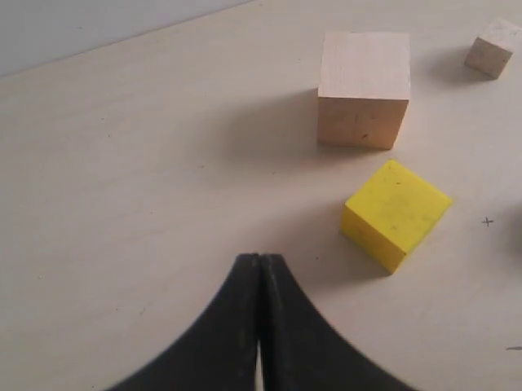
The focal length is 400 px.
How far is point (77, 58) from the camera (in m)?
0.531
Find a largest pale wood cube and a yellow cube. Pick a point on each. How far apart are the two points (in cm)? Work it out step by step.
Largest pale wood cube: at (364, 89), depth ≈ 35.2 cm
Yellow cube: at (397, 212), depth ≈ 30.1 cm
Difference across the image ≈ 10.4 cm
Depth difference = 35.2 − 30.1 = 5.1 cm
Distance = √(difference across the image² + depth difference²) = √(10.4² + 5.1²) = 11.6 cm
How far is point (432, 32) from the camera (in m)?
0.484
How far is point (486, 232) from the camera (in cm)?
36.2
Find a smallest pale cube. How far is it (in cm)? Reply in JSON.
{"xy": [495, 48], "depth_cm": 41.8}
